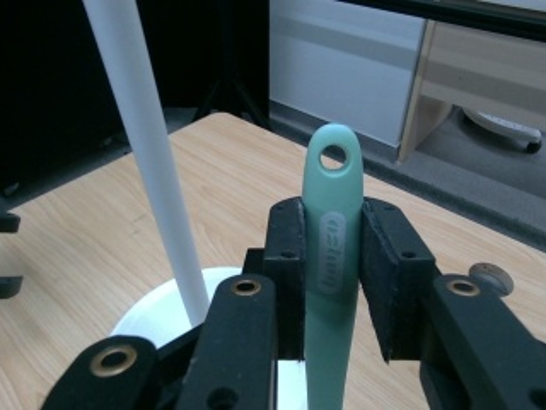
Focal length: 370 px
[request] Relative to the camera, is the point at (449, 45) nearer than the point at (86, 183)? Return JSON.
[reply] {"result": false}
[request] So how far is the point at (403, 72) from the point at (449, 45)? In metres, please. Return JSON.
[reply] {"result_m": 0.18}
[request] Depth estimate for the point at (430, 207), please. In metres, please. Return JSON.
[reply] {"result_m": 0.50}
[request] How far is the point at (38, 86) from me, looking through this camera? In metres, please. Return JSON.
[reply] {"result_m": 1.29}
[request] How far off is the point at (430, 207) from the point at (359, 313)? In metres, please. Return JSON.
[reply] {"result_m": 0.21}
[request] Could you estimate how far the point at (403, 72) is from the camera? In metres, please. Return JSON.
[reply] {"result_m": 1.36}
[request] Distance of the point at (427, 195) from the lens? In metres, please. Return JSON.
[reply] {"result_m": 1.44}
